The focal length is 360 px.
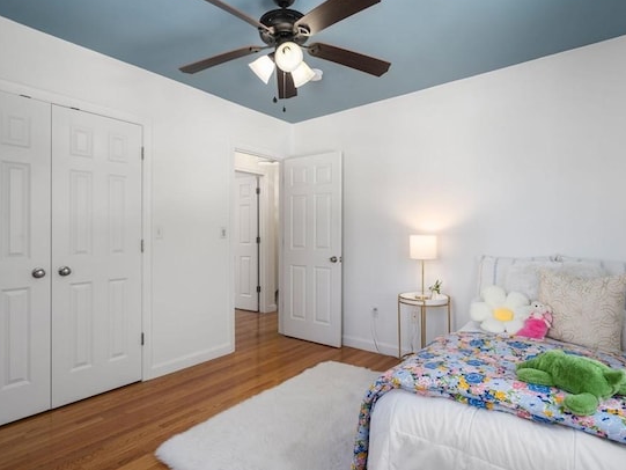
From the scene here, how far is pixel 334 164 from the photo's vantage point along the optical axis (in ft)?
12.9

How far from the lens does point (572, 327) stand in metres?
2.11

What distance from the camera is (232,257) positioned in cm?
374

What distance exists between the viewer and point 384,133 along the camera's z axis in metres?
3.74

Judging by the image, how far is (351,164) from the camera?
399 cm

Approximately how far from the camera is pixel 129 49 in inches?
104

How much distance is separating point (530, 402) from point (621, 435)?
247 millimetres

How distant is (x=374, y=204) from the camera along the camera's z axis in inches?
151

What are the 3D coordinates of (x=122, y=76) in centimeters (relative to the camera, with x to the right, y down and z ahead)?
(-154, -127, 286)

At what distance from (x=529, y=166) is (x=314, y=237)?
2.17 m

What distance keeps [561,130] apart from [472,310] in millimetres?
1556

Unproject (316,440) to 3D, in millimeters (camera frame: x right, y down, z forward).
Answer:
(18, 1199, 2101)

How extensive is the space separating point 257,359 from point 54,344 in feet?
5.61

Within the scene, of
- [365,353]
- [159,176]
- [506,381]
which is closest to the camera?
[506,381]

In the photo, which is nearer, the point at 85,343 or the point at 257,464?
the point at 257,464

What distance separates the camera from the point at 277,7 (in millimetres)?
2151

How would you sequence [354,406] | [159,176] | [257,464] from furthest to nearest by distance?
[159,176] > [354,406] > [257,464]

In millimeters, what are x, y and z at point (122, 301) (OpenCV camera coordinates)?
(-1540, 536, 2858)

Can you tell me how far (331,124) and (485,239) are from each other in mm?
2081

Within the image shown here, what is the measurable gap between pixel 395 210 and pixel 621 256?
5.83 feet

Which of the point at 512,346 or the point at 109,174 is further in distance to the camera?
the point at 109,174

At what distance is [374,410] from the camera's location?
1.61 m
